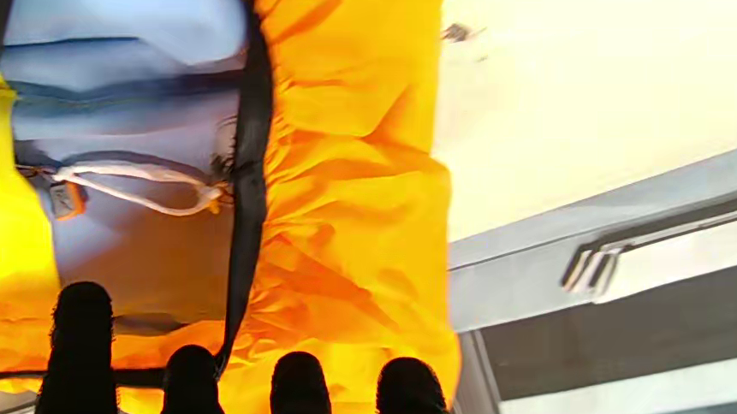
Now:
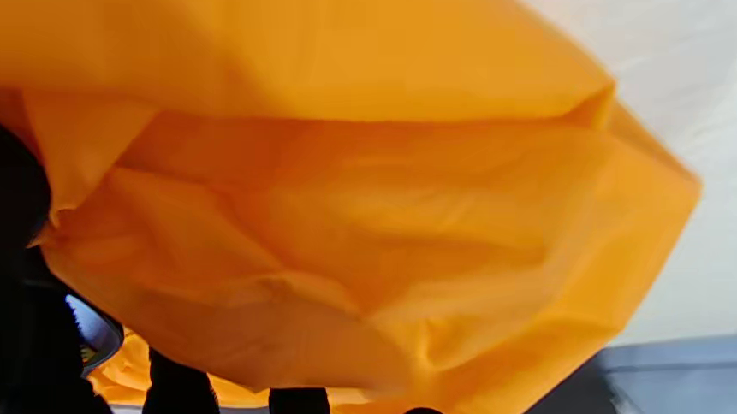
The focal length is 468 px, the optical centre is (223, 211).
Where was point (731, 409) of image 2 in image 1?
[501, 292]
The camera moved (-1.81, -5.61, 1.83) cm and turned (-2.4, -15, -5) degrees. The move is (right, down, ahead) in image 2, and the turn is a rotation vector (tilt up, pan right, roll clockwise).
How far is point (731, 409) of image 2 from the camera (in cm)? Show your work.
Match in image 1: (501, 292)
Lens distortion: too large to triangulate
Depth ≈ 31.8 cm
